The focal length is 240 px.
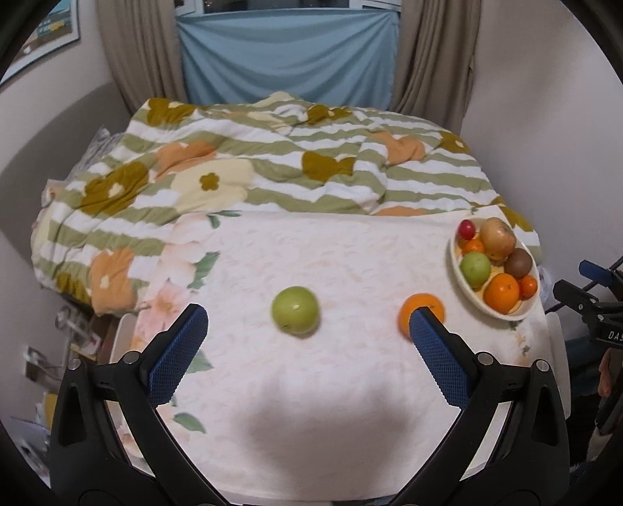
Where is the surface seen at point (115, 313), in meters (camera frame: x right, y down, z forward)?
(-0.561, 0.217, 0.498)

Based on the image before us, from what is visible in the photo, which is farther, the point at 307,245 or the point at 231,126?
the point at 231,126

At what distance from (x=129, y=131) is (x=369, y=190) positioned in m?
1.021

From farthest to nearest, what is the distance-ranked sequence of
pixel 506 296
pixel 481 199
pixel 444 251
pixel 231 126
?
pixel 231 126 → pixel 481 199 → pixel 444 251 → pixel 506 296

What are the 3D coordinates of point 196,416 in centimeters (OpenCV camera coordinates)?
(-13.1, 20.6, 19.5)

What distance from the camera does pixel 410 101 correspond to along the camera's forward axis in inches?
45.14

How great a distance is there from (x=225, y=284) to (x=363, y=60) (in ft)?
4.722

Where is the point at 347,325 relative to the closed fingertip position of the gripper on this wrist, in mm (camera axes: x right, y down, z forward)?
(46, 72, 146)

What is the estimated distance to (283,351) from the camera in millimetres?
256

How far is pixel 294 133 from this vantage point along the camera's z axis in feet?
3.148

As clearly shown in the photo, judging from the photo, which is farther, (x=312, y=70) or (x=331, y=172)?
(x=312, y=70)

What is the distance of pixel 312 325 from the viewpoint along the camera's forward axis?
25.2 centimetres

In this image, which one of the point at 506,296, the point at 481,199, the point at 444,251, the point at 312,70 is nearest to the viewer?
the point at 506,296

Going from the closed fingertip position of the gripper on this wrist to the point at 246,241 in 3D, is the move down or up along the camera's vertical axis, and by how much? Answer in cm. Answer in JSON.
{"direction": "up", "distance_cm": 3.0}

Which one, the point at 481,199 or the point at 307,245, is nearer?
the point at 307,245

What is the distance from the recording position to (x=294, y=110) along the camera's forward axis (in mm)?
1009

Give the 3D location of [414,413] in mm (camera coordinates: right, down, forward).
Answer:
(120, 202, 201)

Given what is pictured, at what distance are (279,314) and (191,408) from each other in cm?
16.3

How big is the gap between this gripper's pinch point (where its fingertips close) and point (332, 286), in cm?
18.5

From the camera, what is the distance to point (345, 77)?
1210 mm

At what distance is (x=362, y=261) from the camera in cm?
33.5

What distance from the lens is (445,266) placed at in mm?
328

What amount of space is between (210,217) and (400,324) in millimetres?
337

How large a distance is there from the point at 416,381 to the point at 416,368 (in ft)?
0.056

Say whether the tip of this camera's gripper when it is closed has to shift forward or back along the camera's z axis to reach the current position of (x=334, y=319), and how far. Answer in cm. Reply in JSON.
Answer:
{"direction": "forward", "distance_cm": 15.1}

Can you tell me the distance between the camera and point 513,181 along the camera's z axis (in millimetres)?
756

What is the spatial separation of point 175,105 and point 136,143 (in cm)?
23.7
